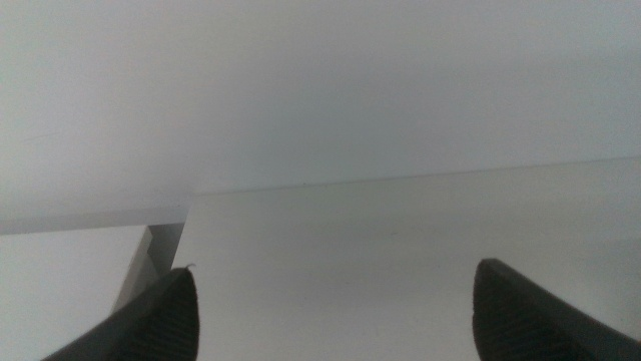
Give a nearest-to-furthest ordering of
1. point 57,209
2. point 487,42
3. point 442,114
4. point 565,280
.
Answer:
1. point 565,280
2. point 487,42
3. point 442,114
4. point 57,209

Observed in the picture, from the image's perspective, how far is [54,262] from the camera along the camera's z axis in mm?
600

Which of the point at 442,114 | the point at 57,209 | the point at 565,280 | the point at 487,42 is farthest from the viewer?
the point at 57,209

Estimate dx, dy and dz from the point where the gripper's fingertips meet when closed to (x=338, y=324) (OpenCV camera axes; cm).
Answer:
(1.5, 12.4, 37.2)

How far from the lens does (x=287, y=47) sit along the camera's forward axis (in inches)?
22.00

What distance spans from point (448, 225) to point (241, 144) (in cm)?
30.2

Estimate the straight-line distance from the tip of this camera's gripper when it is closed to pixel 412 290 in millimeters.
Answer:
423

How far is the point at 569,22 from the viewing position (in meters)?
0.552

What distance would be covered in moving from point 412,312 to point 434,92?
0.930ft

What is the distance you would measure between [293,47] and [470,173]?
1.044 ft

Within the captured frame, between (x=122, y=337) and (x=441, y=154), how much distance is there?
61.6 cm

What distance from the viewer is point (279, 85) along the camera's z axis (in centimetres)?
58.7

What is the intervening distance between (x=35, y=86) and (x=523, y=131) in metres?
0.649

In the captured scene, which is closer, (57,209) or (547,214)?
(547,214)

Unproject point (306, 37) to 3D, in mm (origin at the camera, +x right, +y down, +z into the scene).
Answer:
(-16, -174, 552)

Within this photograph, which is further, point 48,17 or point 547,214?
point 547,214

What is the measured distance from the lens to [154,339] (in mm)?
93

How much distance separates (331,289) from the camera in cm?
53.0

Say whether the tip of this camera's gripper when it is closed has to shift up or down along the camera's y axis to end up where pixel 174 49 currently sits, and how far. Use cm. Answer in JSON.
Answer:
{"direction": "up", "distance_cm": 19.1}

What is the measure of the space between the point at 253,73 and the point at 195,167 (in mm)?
173

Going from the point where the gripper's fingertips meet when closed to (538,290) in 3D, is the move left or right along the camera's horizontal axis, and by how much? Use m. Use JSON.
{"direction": "right", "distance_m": 0.043}

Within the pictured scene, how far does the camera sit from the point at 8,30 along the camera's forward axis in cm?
53.3

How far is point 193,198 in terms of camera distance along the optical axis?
0.691 metres

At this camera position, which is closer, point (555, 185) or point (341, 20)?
point (341, 20)

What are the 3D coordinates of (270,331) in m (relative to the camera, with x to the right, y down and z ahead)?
(-0.053, 0.163, 0.491)

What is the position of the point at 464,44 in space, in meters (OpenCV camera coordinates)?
(0.178, -0.168, 0.564)

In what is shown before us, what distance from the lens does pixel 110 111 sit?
0.601m
